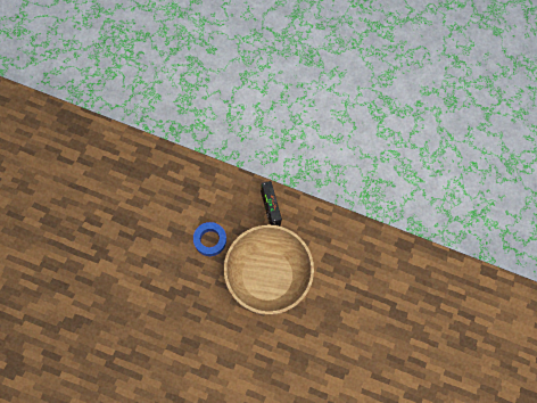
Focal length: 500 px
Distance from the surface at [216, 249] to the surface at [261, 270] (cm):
8.0
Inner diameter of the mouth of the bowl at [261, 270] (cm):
13.0
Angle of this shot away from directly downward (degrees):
19
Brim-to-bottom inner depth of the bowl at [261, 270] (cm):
5.6
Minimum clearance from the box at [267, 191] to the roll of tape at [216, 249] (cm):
7.7
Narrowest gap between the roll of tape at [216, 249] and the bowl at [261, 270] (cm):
2.4
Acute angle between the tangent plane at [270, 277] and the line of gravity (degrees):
90
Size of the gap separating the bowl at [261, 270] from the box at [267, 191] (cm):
1.2
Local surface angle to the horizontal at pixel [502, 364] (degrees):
0
